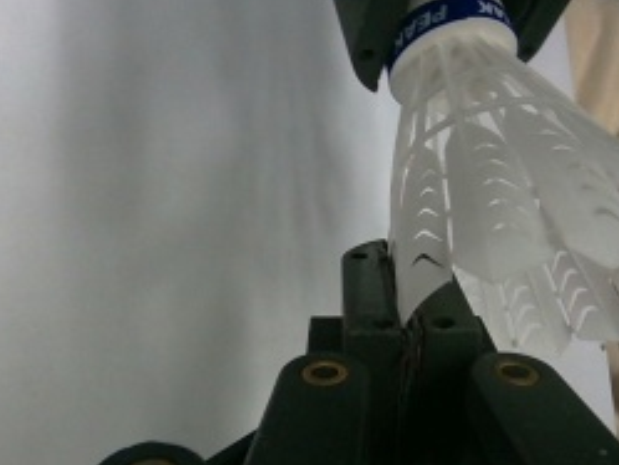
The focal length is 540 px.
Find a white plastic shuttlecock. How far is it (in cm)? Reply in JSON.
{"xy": [577, 242], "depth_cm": 7.2}
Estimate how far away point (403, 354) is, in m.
0.083
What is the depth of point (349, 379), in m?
0.074
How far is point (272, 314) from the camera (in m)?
0.185
